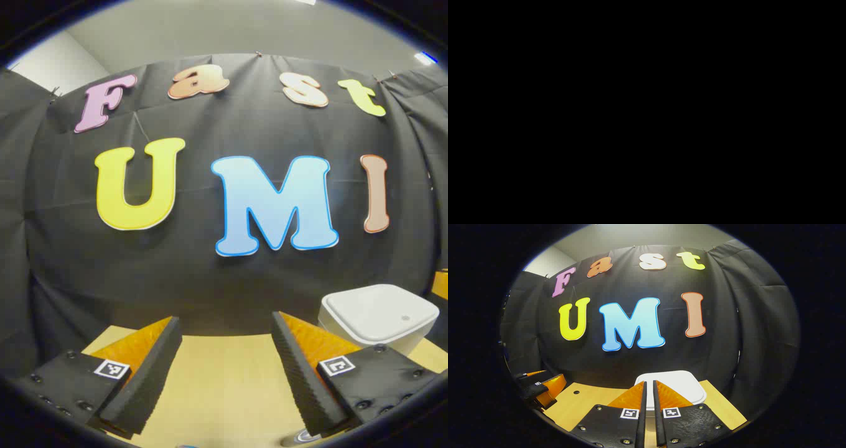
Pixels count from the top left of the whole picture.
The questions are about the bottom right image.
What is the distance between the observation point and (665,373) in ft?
1.198

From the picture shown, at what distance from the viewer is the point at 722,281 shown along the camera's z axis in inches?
19.08

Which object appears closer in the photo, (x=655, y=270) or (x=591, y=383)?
(x=655, y=270)

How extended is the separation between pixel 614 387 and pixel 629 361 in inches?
10.93

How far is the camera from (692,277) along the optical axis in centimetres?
53.3

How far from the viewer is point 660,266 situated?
0.534m

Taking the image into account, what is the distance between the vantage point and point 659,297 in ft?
1.765

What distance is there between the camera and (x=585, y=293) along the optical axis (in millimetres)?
537

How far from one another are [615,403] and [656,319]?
0.503m

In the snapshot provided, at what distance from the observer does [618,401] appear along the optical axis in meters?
0.080

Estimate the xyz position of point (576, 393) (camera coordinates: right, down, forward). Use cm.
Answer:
(-51.6, 46.8, 48.7)

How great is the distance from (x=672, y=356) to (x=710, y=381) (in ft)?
1.461

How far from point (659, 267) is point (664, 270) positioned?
1.89 inches

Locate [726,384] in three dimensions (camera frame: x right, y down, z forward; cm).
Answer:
(65.3, 44.3, 53.7)

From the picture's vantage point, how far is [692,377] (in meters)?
0.307
